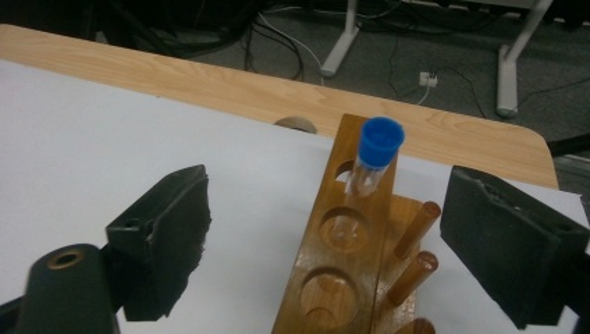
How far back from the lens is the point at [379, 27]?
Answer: 1.643 m.
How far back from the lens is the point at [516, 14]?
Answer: 1.615 m.
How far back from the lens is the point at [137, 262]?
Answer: 0.063 m.
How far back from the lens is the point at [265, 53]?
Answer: 1.533 m.
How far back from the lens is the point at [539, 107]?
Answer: 1.241 m.
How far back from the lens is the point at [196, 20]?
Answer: 1.381 m.
